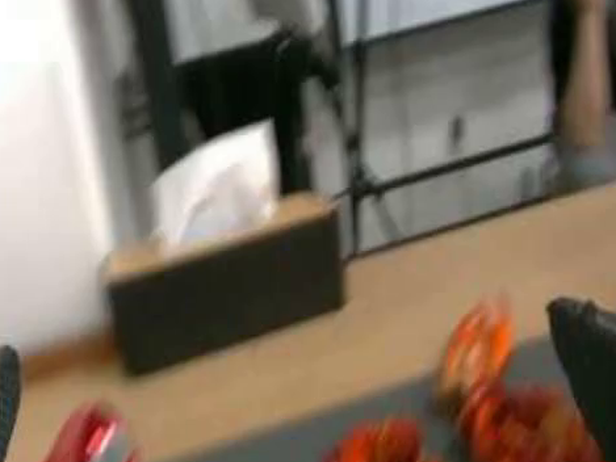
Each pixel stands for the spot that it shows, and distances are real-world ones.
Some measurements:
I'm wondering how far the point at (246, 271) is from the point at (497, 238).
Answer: approx 28.9 centimetres
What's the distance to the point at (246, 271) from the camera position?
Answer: Roughly 58.4 centimetres from the viewpoint.
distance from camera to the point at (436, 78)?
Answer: I'd estimate 280.9 centimetres.
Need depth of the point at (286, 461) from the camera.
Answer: That's 43.6 centimetres.
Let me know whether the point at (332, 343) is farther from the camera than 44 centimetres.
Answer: yes
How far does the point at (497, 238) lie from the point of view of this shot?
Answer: 71.4 centimetres or so.
